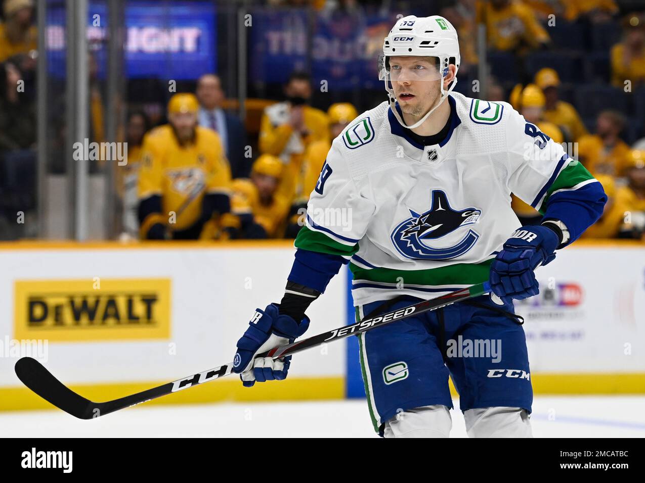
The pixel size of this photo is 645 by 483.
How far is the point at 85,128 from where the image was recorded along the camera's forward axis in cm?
1117

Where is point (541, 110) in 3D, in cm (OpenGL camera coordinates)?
(126, 75, -1265)

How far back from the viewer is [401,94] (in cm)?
531

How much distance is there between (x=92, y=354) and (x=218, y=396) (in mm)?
724

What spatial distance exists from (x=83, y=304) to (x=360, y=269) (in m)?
4.98

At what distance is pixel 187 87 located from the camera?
12.1 metres

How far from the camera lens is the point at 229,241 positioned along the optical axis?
11.1 metres

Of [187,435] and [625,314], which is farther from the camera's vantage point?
[625,314]

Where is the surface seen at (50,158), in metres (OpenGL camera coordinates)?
(-1.37, 0.42, -11.07)

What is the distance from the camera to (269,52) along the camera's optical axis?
12907 mm

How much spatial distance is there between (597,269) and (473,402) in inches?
246

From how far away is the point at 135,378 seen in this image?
34.9ft

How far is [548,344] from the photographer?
1141cm

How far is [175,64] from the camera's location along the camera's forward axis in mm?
12196

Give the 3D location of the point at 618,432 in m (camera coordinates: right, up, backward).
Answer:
(1.27, -0.82, -9.41)

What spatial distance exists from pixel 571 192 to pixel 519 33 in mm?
8815

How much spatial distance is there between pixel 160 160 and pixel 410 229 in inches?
243

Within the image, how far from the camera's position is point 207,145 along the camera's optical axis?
11.6 m

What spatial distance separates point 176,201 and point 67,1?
1205 mm
